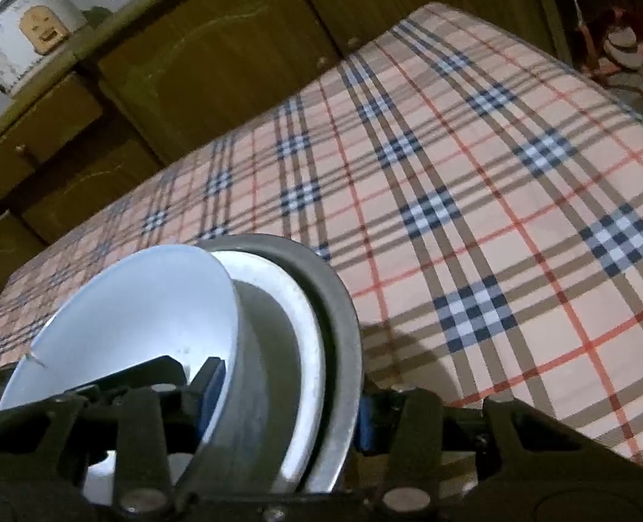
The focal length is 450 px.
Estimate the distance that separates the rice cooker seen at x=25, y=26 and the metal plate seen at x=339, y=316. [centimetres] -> It's about 100.7 centimetres.
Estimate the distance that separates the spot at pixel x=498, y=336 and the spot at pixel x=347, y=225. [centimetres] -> It's about 16.6 centimetres.
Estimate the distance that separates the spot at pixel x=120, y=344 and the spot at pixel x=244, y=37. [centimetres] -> It's about 63.2 centimetres.
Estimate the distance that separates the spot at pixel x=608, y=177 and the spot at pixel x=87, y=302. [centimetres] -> It's about 30.5 centimetres.
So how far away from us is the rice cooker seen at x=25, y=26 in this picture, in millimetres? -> It's roughly 717 millimetres from the lens.
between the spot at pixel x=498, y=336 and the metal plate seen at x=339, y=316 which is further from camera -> The spot at pixel x=498, y=336 sits farther back.
